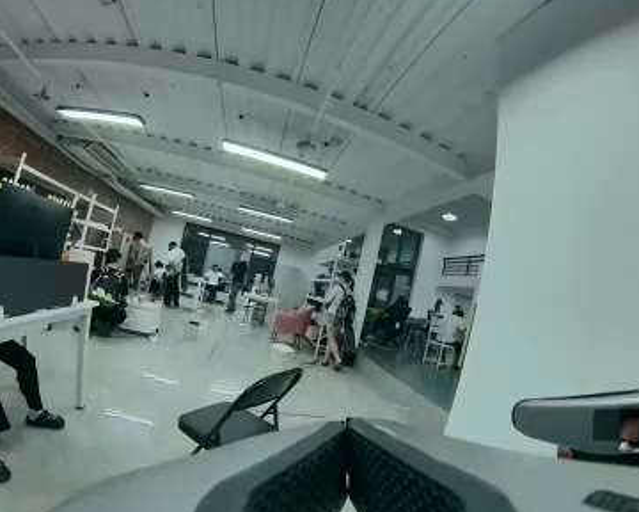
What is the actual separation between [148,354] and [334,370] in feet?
8.625

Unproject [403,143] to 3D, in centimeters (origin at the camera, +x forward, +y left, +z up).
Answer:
(243.7, -78.7, 109.5)

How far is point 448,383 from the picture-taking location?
10.684 ft

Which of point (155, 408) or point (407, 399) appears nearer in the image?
point (155, 408)

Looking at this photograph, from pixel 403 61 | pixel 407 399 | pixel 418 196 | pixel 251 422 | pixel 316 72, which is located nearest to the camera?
pixel 251 422

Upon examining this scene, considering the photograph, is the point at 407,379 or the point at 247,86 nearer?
the point at 247,86

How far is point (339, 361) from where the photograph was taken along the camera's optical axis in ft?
13.562

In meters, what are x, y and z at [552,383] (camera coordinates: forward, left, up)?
(0.617, -0.742, -0.390)

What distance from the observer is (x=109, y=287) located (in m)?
2.741

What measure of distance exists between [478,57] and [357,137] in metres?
1.577

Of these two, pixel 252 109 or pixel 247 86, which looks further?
pixel 252 109

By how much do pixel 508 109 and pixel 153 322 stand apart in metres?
4.497

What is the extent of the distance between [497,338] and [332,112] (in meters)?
2.188

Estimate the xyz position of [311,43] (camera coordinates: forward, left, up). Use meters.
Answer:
(1.783, 0.085, 1.598)

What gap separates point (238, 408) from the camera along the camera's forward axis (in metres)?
0.944

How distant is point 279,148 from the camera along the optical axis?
11.478ft

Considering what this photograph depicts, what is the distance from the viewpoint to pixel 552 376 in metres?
0.626

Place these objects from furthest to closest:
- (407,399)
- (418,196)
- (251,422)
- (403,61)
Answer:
(418,196) → (407,399) → (403,61) → (251,422)

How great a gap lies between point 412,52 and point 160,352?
154.31 inches

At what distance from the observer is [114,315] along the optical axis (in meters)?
3.021

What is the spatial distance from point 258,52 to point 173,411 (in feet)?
9.624

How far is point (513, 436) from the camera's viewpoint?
0.672 meters

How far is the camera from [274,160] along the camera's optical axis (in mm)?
2940
